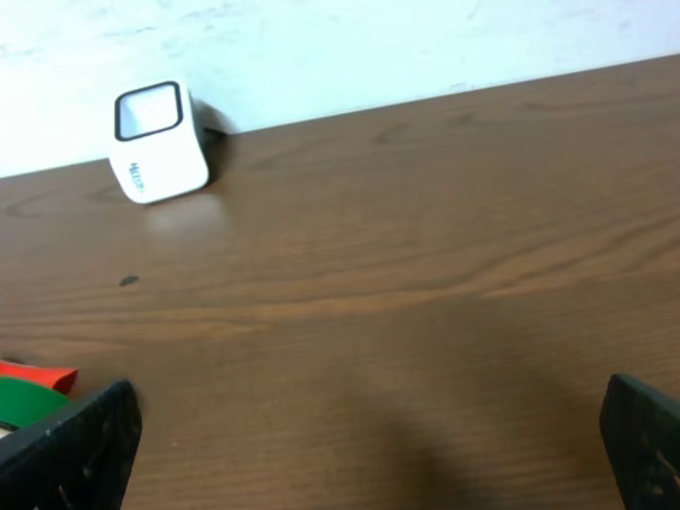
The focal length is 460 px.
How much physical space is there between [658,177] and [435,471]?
29.2 centimetres

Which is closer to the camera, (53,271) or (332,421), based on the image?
(332,421)

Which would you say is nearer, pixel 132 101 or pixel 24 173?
pixel 132 101

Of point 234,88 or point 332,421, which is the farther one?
point 234,88

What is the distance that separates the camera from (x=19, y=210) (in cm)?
55.3

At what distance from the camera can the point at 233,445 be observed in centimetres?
25.1

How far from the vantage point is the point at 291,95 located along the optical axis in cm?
56.3

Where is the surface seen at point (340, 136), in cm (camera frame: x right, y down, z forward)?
(0.2, -13.4, 52.0)

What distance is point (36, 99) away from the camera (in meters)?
0.58

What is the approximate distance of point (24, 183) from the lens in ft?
2.01

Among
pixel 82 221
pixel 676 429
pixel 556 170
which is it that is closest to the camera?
pixel 676 429

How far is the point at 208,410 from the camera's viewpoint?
27.2cm

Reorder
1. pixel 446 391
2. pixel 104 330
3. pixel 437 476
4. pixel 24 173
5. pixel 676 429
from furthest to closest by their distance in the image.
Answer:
pixel 24 173 → pixel 104 330 → pixel 446 391 → pixel 437 476 → pixel 676 429

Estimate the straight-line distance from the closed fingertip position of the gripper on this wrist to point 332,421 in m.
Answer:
0.16

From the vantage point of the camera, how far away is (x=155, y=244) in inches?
16.90

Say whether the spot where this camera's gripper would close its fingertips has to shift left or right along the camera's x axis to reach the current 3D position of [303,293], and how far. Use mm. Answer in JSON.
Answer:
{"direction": "left", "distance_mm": 30}

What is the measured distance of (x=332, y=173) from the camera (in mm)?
460

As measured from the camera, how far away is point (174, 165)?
46.8 centimetres

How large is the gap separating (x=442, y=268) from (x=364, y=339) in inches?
3.08

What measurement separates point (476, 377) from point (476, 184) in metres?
0.20

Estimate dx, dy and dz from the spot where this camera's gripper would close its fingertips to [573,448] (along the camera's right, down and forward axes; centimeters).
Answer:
(10.3, 5.5, 11.2)

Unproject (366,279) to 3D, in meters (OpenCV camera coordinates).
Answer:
(0.019, 0.018, 0.327)

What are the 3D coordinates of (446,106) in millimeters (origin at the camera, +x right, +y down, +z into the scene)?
(124, -172, 525)

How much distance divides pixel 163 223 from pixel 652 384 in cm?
41.5

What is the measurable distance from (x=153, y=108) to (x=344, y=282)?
0.32m

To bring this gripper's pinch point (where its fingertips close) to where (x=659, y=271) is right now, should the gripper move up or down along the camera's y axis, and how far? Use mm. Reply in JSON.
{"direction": "up", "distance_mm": 24}

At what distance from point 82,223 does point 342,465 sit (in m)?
0.40
